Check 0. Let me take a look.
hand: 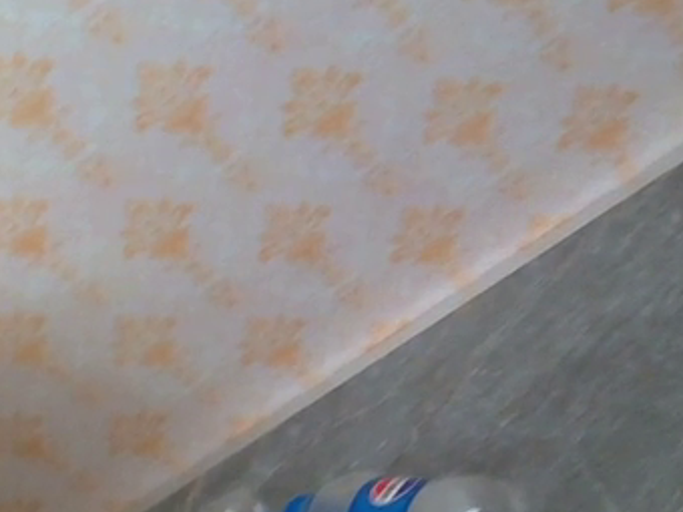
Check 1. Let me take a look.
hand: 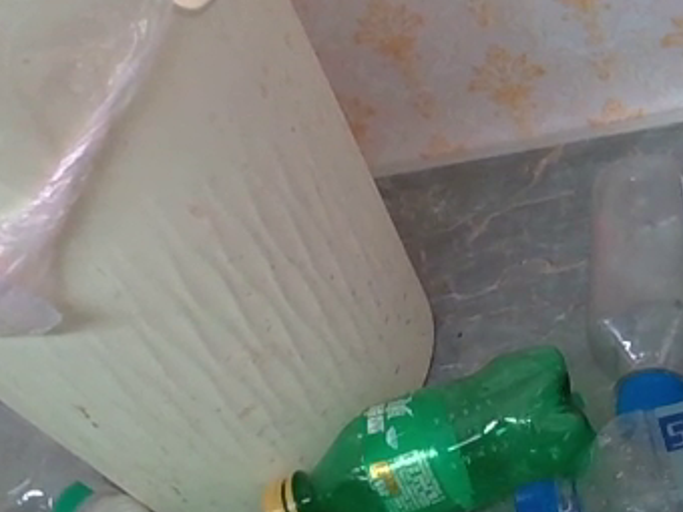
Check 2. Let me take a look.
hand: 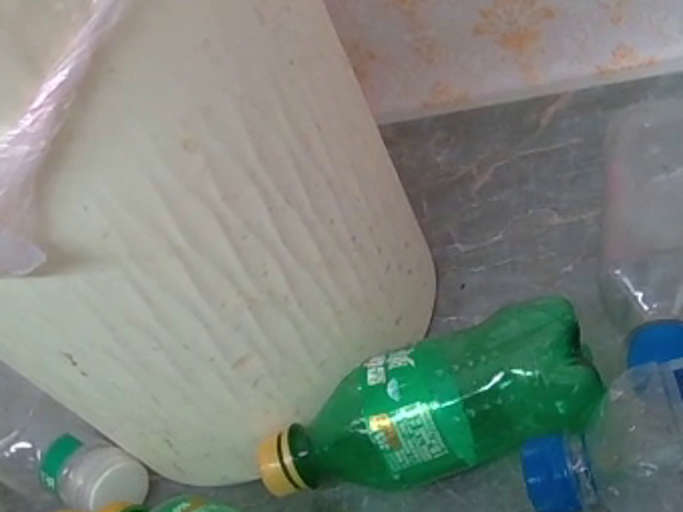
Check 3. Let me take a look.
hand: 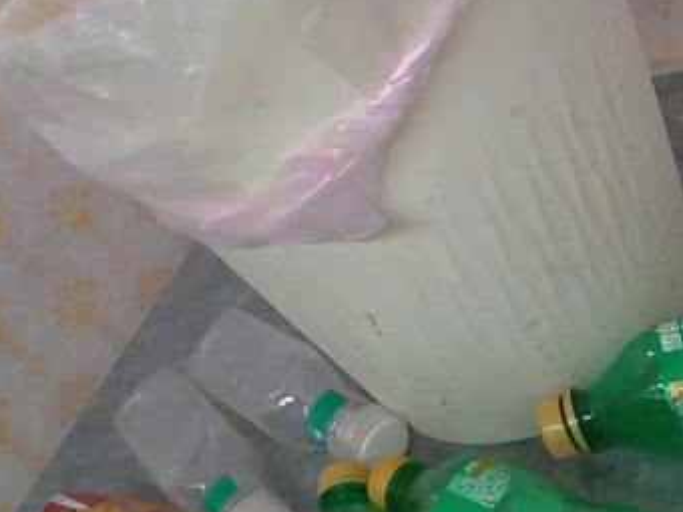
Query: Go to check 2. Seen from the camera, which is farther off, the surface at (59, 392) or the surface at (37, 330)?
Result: the surface at (59, 392)
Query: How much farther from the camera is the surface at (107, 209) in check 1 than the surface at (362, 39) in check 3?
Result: 3.9 cm
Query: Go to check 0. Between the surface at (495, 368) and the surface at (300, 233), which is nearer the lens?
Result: the surface at (495, 368)
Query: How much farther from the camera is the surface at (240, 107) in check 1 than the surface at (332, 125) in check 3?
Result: 4.8 cm
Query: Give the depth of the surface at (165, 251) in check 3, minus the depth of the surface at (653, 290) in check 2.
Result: 53.7 cm
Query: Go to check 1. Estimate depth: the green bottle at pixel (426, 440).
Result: 34.1 cm
